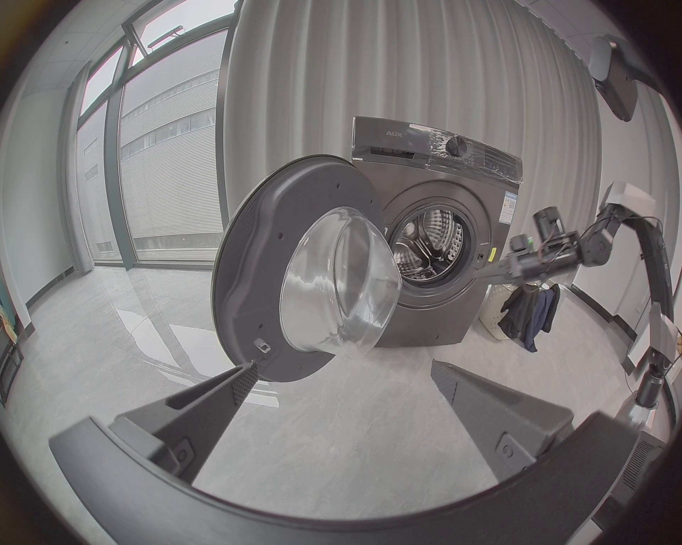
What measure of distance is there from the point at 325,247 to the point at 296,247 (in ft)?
0.156

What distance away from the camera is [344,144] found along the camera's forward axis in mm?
826

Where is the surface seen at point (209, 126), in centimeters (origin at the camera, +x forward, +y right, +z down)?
(86.7, -87.7, -97.9)

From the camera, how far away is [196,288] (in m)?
1.125

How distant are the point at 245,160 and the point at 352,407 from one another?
128.6 centimetres

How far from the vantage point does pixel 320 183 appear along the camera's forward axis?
9.65 inches

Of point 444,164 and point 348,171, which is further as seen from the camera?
point 444,164

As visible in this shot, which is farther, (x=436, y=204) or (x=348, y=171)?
(x=436, y=204)

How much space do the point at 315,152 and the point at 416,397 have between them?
122.2 cm

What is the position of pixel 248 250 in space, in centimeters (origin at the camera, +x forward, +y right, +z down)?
(20.0, -10.7, -2.6)

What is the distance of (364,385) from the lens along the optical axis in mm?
624

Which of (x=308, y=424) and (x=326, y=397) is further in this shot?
(x=326, y=397)

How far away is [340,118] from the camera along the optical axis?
77.2 cm

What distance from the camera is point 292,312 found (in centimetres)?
27.0

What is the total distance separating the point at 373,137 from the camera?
0.415 meters

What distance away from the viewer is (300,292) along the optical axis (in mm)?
266

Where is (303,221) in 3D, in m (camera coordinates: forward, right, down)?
(0.242, -0.050, -0.069)

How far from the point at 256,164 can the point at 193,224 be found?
0.813 meters

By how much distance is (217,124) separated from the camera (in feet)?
2.668

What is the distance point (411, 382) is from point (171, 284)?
1.732m

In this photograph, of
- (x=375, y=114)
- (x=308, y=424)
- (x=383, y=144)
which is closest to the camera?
(x=383, y=144)

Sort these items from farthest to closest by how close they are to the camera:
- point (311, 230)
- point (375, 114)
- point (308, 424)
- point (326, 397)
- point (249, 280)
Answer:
point (375, 114), point (326, 397), point (308, 424), point (311, 230), point (249, 280)

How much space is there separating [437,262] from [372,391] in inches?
23.60
